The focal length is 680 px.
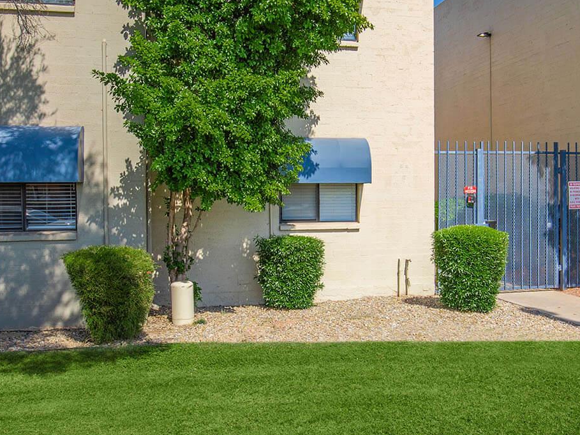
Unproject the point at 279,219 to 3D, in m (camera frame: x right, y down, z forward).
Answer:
(-0.15, 0.01, 12.82)

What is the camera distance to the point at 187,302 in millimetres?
11254

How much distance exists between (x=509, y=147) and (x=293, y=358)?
29.5 feet

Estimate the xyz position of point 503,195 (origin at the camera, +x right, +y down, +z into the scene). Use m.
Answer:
(4.60, -0.49, 14.18)

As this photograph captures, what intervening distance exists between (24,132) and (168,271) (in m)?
3.16

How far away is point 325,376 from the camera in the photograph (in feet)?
26.4

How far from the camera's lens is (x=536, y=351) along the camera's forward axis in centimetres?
895

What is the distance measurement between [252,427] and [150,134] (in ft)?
16.3

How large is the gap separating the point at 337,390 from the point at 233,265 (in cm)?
555

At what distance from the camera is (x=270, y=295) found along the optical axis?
12136mm

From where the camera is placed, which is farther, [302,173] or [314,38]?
[302,173]

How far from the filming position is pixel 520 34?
56.9 feet

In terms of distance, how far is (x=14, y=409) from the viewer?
7298mm

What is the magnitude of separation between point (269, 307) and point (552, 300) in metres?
5.58

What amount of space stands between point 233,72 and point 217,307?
15.4ft

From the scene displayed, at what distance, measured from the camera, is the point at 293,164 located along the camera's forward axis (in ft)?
35.1

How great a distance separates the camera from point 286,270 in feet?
39.4

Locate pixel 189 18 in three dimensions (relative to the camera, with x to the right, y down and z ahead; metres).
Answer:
(-1.41, -2.89, 9.89)

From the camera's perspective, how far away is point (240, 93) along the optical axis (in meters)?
9.64

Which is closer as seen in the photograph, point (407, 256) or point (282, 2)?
point (282, 2)

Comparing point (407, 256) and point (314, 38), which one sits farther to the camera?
point (407, 256)
